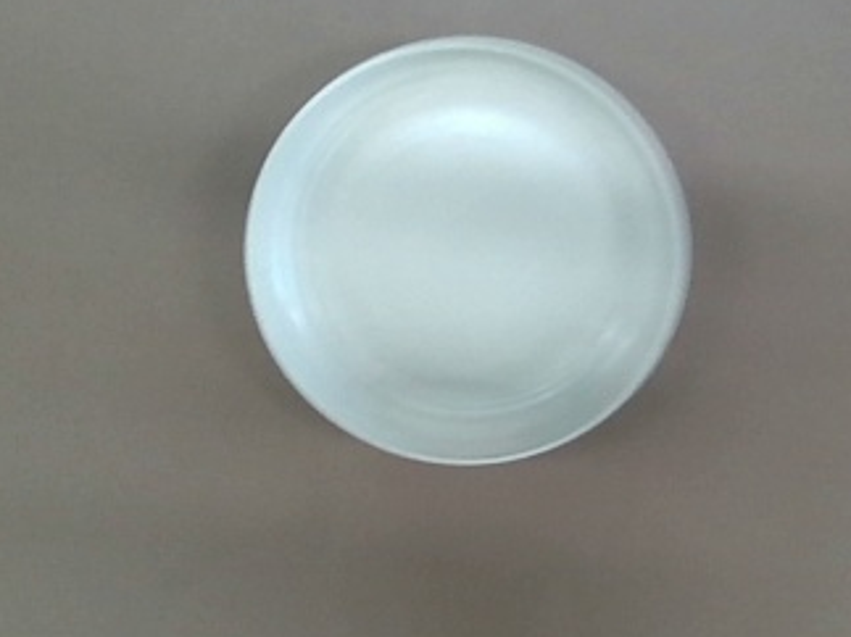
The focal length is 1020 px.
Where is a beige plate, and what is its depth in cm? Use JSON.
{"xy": [470, 248], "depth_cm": 48.1}
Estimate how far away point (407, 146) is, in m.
0.466
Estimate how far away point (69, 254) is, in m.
0.481
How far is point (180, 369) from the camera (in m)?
0.498
